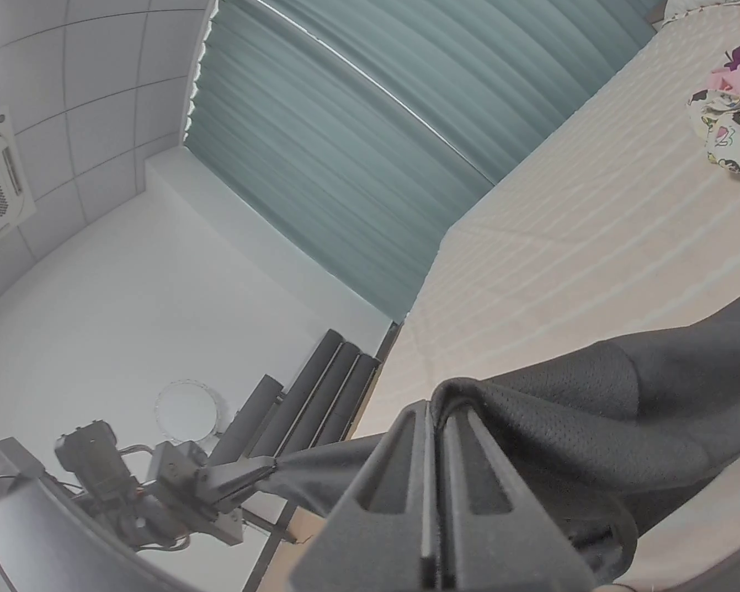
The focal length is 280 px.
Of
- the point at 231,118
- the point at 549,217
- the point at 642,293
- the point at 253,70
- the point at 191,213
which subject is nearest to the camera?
the point at 642,293

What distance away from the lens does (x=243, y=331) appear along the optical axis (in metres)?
2.399

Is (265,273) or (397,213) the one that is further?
(265,273)

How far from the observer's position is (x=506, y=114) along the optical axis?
4.233ft

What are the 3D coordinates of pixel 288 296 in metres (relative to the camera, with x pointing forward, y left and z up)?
(2.551, 0.722, -0.013)

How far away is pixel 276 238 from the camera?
269.0cm

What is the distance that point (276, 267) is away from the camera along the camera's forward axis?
2582 mm

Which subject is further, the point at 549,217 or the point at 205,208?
the point at 205,208

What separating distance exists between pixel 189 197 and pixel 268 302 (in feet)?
4.030

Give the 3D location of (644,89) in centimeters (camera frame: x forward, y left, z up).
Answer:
(44.8, -78.1, 59.2)

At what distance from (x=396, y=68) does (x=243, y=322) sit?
2233 millimetres

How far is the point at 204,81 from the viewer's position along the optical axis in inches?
76.88

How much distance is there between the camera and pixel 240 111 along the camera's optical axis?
2013 mm

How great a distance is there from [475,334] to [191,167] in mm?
3076

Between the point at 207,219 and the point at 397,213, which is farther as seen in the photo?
the point at 207,219

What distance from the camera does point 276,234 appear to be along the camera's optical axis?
269.8cm

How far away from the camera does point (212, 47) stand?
170.8cm

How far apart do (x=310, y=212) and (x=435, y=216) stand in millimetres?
1097

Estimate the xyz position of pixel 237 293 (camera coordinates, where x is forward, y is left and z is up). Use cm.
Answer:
(248.3, 116.8, 0.4)

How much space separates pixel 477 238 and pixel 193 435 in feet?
7.762

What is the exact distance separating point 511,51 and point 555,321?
153.8 cm

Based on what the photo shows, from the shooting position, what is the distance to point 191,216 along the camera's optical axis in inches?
94.70

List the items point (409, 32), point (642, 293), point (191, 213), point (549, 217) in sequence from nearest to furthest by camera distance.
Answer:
point (642, 293)
point (549, 217)
point (409, 32)
point (191, 213)
